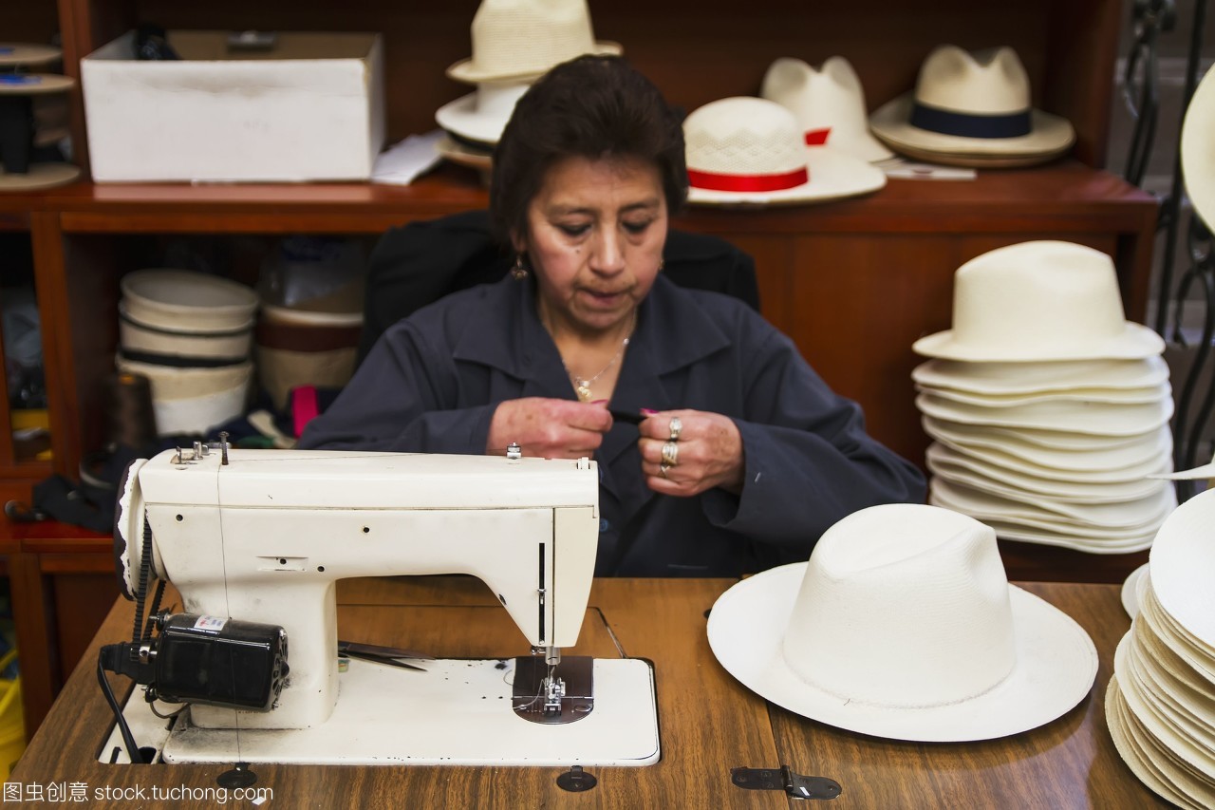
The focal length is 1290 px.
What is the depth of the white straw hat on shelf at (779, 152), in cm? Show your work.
Opposite edges: (687, 175), (885, 175)
True size ≈ 37.8 cm
Apparent size = 885 − 687 = 198 px
Distance from the camera = focal length × true size / apparent size = 1290 × 37.8 / 198 = 246.3 cm
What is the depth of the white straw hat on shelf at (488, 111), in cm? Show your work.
Opposite edges: (436, 120), (529, 84)
True size ≈ 20.3 cm
Apparent size = √((529 − 436)² + (120 − 84)²) = 100 px
Distance from the camera = focal length × true size / apparent size = 1290 × 20.3 / 100 = 261.9 cm
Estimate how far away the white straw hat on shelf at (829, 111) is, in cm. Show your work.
Opposite edges: (782, 58), (887, 159)
True size ≈ 31.7 cm
Apparent size = √((887 − 782)² + (159 − 58)²) = 146 px
Distance from the camera = focal length × true size / apparent size = 1290 × 31.7 / 146 = 280.1 cm
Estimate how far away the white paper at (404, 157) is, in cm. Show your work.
Opposite edges: (373, 182), (446, 134)
True size ≈ 18.5 cm
Apparent size = √((446 − 373)² + (182 − 134)²) = 87 px
Distance from the camera = focal length × true size / apparent size = 1290 × 18.5 / 87 = 274.3 cm
